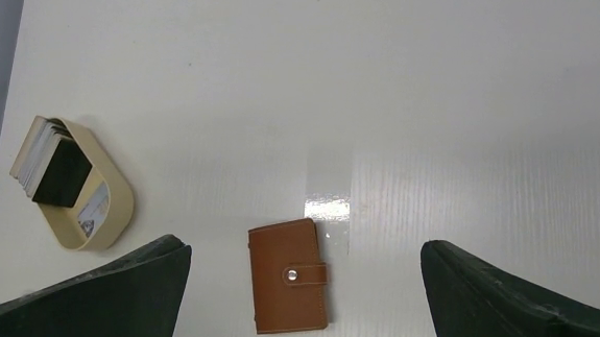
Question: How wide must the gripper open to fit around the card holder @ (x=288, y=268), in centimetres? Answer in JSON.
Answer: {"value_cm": 7.6}

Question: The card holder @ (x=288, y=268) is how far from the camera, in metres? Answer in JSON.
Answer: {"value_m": 0.393}

